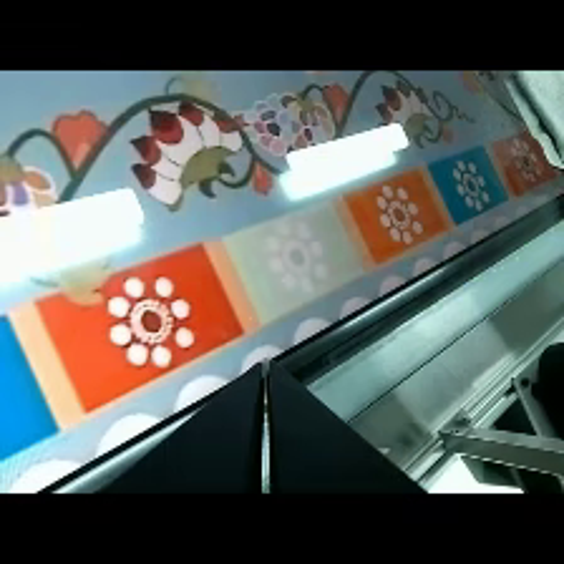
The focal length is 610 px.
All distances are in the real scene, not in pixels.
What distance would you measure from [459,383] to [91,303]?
34.4cm

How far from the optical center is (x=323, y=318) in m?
0.489

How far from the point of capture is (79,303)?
366 millimetres

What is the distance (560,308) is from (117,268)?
53.6cm

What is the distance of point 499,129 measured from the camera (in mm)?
741

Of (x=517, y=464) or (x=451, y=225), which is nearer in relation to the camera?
(x=517, y=464)

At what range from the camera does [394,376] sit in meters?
0.496

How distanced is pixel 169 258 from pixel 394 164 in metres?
0.286

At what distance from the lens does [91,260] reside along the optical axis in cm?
37.7

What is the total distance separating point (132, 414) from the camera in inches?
14.50

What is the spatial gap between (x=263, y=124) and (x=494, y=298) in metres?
0.303

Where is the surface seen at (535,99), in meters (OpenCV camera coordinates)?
(0.337, -0.239, 0.750)

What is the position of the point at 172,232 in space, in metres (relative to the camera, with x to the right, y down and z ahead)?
(-0.063, -0.041, 0.418)

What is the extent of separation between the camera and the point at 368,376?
478mm

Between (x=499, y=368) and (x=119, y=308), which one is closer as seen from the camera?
(x=119, y=308)

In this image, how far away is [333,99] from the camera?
0.562 m

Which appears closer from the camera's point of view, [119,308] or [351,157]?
[119,308]

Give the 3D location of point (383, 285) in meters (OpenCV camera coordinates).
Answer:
(0.109, -0.005, 0.548)

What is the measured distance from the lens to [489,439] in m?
0.438

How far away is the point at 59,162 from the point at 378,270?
0.960 feet

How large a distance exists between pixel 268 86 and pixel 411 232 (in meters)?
0.197
